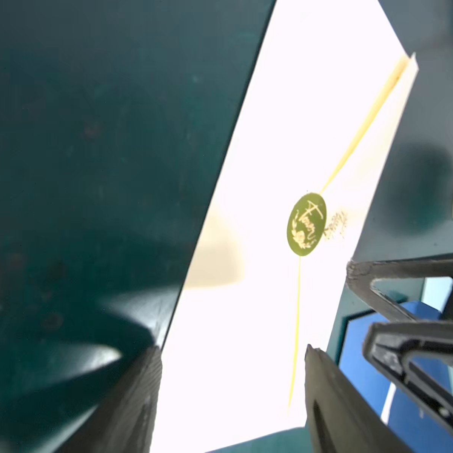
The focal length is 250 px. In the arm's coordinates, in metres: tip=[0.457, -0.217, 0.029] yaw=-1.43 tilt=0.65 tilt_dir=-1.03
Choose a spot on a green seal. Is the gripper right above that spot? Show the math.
Green seal: pixel (306, 223)
Going straight down, the gripper lands at: (214, 337)
Gap right in the image ≈ 0.054 m
Gap up in the image ≈ 0.039 m
Image right, in the arm's axes = (cos(yaw), sin(yaw)) = (cos(-1.43), sin(-1.43)) = (0.140, -0.990)
Image up, in the arm's axes = (-sin(yaw), cos(yaw)) = (0.990, 0.140)
Move = gap right · image right + gap up · image up = 0.054 · (0.140, -0.990) + 0.039 · (0.990, 0.140) = (0.046, -0.048) m
New position = tip + move = (0.457, -0.217) + (0.046, -0.048) = (0.503, -0.265) m
Distance to move = √(0.046² + (-0.048)²) = 0.066 m
Lined up (within 0.02 m)? 0.066 ≥ 0.02, so no
